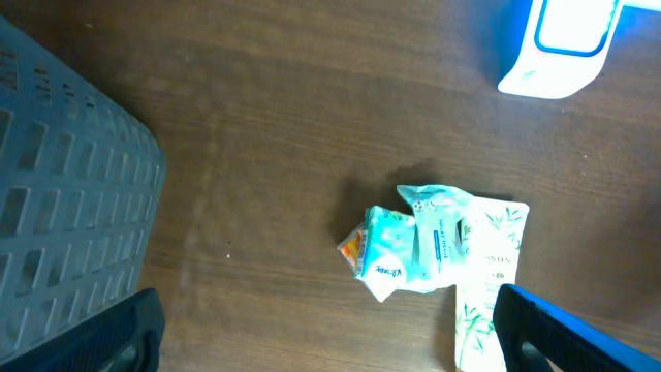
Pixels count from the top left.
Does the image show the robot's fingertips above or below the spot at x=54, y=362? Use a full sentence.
The robot's fingertips appear above the spot at x=54, y=362 in the image.
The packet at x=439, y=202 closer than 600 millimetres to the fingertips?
Yep.
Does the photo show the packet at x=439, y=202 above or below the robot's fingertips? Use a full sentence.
In the photo, the packet at x=439, y=202 is above the robot's fingertips.
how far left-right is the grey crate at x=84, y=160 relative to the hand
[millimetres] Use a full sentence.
Seen from the wrist camera, the grey crate at x=84, y=160 is offset from the fingertips by 169 millimetres left.
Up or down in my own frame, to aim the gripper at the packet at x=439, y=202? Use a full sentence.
In the tool frame, pointing straight at the packet at x=439, y=202 requires the gripper to move down.
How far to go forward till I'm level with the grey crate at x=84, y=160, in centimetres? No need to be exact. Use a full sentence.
In the gripper's forward direction, the gap from the tips to the grey crate at x=84, y=160 measures 14 centimetres.
